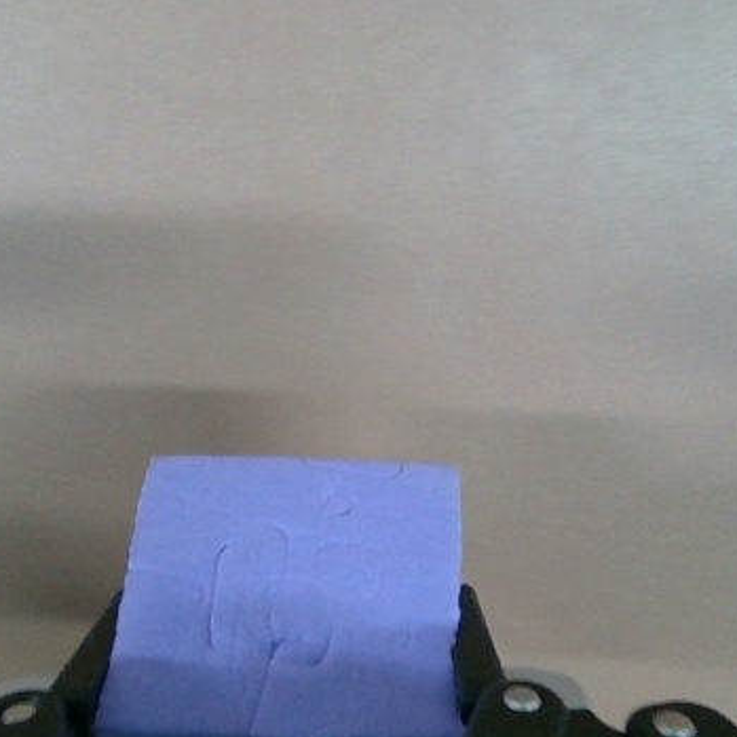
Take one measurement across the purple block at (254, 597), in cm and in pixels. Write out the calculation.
Physical size ≈ 5.5 cm
Edge pixels: (125, 593), (456, 604)
Apparent size = √((456 − 125)² + (604 − 593)²) = 331 px
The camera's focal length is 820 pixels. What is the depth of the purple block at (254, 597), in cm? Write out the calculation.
Depth = focal length × physical size ÷ apparent size = 820 × 5.5 ÷ 331 = 13.6 cm
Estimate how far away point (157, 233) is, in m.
0.260
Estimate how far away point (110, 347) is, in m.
0.268
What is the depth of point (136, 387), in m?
0.270
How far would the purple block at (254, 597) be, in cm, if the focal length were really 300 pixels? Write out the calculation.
Depth = focal length × physical size ÷ apparent size = 300 × 5.5 ÷ 331 = 5.0 cm
